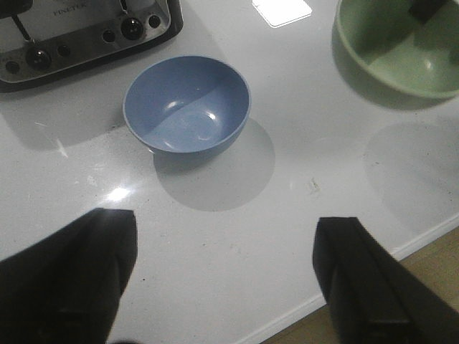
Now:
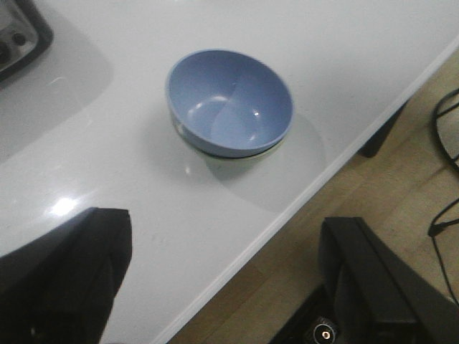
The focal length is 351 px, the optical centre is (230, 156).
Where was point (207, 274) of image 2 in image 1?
[287, 300]
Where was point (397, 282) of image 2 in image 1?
on the gripper
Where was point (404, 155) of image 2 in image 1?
out of view
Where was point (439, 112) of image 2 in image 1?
out of view
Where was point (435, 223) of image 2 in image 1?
out of view
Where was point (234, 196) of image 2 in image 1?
hidden
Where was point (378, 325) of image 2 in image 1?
on the gripper
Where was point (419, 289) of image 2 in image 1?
on the gripper
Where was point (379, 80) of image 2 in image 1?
out of view
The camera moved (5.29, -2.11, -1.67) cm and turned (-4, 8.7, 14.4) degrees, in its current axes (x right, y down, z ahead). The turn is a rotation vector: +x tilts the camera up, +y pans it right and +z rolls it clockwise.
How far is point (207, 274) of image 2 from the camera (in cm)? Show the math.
Match in image 1: (287, 300)
Lens distortion: small
Corrected for the turn = (287, 300) rotated by (4, -8.7, -14.4) degrees = (262, 259)
Parallax in x = 262 − 207 = 55 px
Pixels from centre = 262 − 230 = 32 px
Depth = (focal length × move right − pixels from centre × move ahead) / parallax = (351 × 5.29 − 32 × (-1.67)) / 55 = (1856.79 − (-53.44)) / 55 = 1910.23 / 55 = 34.7 cm
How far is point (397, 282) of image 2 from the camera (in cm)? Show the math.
Match in image 1: it moves with the camera, so can't triangulate
Depth by eye ≈ 7.9 cm
